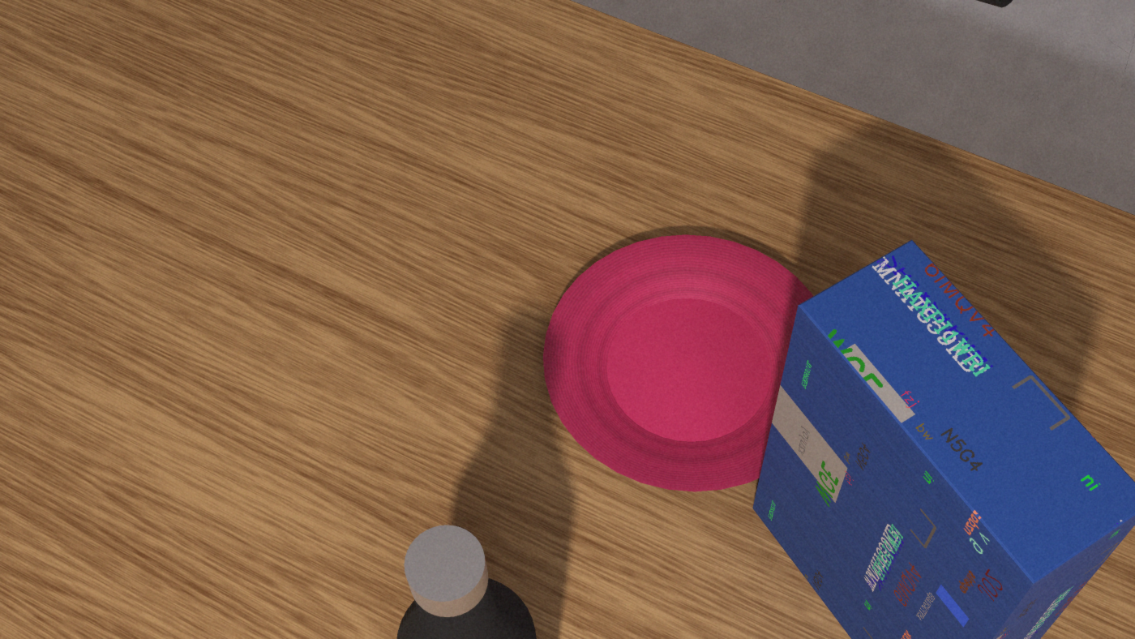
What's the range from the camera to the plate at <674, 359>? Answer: 82.3 centimetres
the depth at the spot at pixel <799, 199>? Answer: 88.4 centimetres
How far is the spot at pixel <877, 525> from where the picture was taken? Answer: 63.2 centimetres
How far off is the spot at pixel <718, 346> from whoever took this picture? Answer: 82.6 centimetres
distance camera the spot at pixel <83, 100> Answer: 94.0 centimetres
